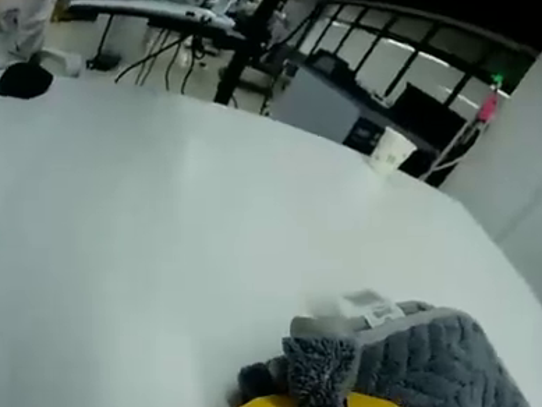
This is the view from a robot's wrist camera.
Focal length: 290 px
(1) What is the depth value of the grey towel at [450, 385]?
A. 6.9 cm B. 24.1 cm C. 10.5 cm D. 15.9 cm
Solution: C
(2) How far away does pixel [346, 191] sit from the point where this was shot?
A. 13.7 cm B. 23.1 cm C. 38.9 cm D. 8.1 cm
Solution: C
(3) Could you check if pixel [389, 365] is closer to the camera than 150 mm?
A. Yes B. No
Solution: A
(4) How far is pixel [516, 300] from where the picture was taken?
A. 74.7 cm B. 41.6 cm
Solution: B
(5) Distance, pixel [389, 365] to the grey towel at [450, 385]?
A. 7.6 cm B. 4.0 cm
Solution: B
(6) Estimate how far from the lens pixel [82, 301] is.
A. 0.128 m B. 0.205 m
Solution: A
